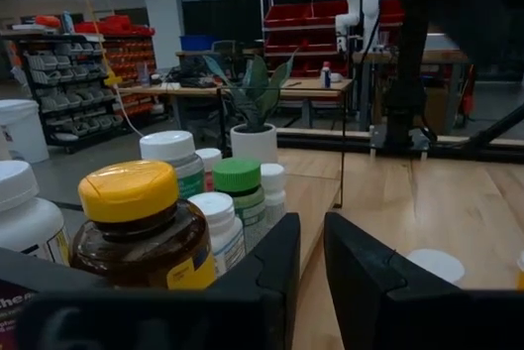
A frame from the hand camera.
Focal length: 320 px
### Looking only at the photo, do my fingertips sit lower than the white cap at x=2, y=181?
yes

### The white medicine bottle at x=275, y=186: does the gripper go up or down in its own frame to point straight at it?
down

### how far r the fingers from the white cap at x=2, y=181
19.0 centimetres

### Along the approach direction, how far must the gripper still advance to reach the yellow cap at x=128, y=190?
4.2 centimetres

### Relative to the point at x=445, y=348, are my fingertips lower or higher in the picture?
higher

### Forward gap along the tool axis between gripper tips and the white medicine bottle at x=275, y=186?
19.5 centimetres

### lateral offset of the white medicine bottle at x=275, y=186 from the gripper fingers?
left 2.2 centimetres

